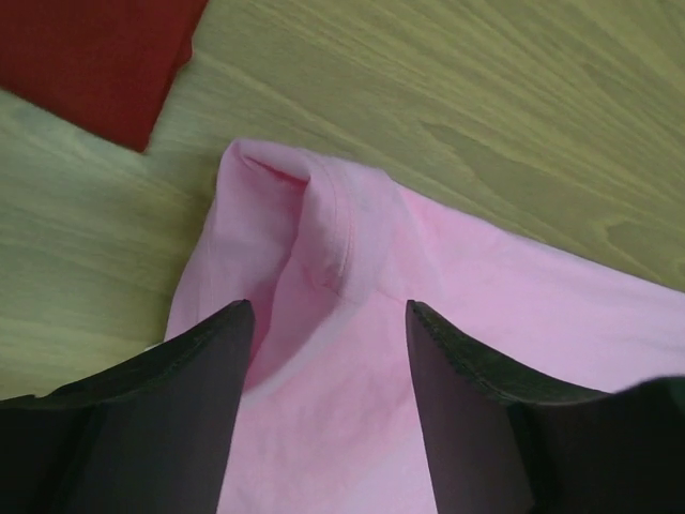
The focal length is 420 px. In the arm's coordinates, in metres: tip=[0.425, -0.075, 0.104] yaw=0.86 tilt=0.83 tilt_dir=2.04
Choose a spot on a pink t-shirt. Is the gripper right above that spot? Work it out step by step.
Pink t-shirt: at (313, 236)
Going straight down, the gripper lands at: (287, 281)
Error right in the image ≈ 0.007 m
Error up in the image ≈ 0.023 m
Image right, in the arm's axes = (cos(yaw), sin(yaw)) = (cos(0.86), sin(0.86)) = (0.652, 0.758)
Image up, in the arm's axes = (-sin(yaw), cos(yaw)) = (-0.758, 0.652)
Move = error right × image right + error up × image up = 0.007 × (0.652, 0.758) + 0.023 × (-0.758, 0.652) = (-0.013, 0.020) m
New position = tip + move = (0.425, -0.075) + (-0.013, 0.020) = (0.412, -0.055) m
Length of the move = √((-0.013)² + 0.020²) = 0.024 m
Lined up (within 0.02 m)? 0.024 ≥ 0.02, so no
